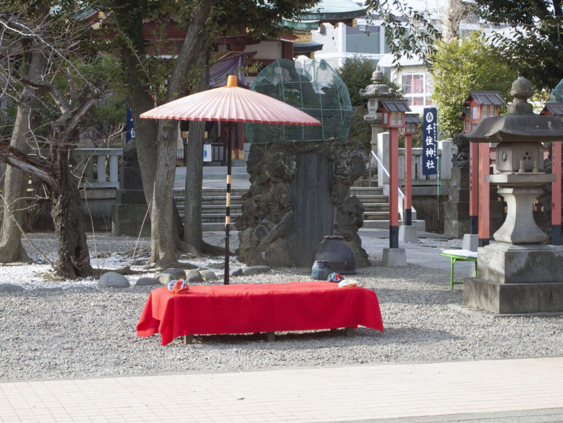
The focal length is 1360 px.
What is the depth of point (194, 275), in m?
16.550
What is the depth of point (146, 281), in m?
16.118
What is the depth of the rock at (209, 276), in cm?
1735.7
